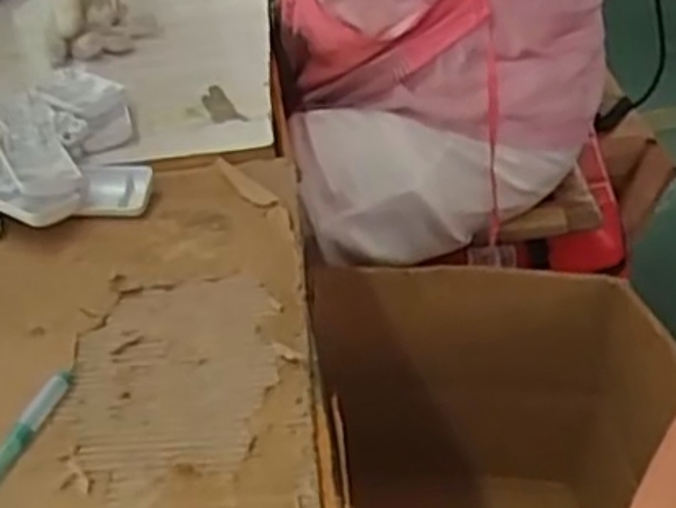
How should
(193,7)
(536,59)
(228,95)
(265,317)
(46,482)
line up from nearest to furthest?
(46,482), (265,317), (228,95), (536,59), (193,7)

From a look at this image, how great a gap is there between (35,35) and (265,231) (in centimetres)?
46.5

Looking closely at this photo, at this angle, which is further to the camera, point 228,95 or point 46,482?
point 228,95

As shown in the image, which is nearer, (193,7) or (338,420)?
(338,420)

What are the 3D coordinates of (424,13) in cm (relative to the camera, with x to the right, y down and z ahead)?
(7.3, -20.5, 82.8)

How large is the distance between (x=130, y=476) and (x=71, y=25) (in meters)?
0.524

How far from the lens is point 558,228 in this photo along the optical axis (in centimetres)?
93.1

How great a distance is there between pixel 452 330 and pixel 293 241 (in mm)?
268

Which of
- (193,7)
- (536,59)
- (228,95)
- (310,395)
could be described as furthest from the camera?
(193,7)

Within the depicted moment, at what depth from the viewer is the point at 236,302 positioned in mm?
572

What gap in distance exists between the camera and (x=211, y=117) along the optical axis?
2.459ft

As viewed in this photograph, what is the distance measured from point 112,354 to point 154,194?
17.5 centimetres

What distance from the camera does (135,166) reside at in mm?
681

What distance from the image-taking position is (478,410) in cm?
89.3

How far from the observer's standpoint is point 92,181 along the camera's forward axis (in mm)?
670

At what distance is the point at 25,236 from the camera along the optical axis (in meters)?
0.632

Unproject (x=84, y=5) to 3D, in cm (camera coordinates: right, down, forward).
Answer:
(-23.3, -22.8, 86.7)

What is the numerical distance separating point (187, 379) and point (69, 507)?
0.103 meters

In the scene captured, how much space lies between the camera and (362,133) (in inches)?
34.50

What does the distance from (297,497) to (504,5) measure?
1.682 feet

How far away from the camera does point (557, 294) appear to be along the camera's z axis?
0.821 m

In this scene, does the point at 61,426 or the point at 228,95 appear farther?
the point at 228,95

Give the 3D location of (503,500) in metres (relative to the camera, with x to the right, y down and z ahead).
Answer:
(0.160, 0.240, 0.936)
